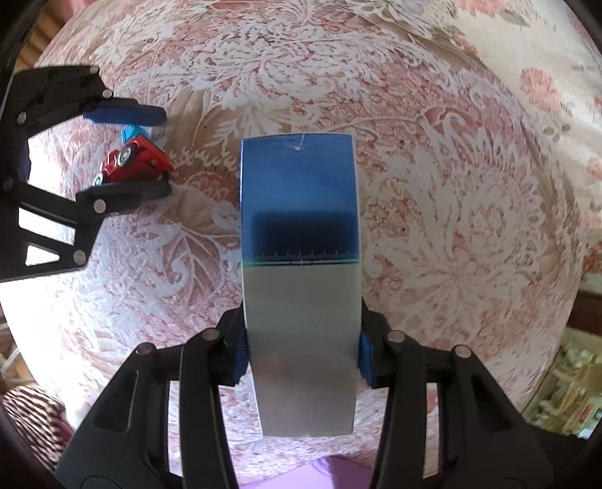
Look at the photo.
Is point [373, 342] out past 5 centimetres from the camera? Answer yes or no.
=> Yes
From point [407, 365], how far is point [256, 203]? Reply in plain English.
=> ~8.1 centimetres
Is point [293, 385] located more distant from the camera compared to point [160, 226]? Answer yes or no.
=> No
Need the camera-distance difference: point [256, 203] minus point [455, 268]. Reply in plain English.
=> That's about -8.0 centimetres.
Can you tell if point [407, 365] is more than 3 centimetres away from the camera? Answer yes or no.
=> Yes
